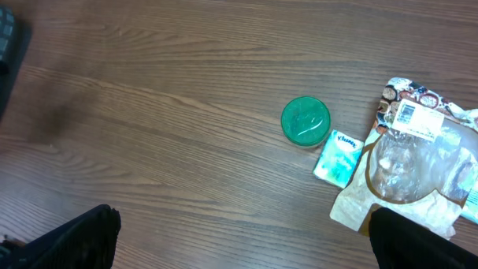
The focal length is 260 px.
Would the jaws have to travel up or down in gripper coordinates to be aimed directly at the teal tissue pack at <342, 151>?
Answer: down
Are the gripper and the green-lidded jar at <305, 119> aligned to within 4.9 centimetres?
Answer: No.
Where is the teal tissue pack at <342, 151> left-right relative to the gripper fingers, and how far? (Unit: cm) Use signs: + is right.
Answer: +13.4
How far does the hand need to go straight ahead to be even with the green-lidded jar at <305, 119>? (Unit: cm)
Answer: 24.3
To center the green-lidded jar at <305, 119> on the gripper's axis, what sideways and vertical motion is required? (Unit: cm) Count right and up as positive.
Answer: +7.2, -6.3
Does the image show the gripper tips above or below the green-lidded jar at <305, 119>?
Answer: Below.
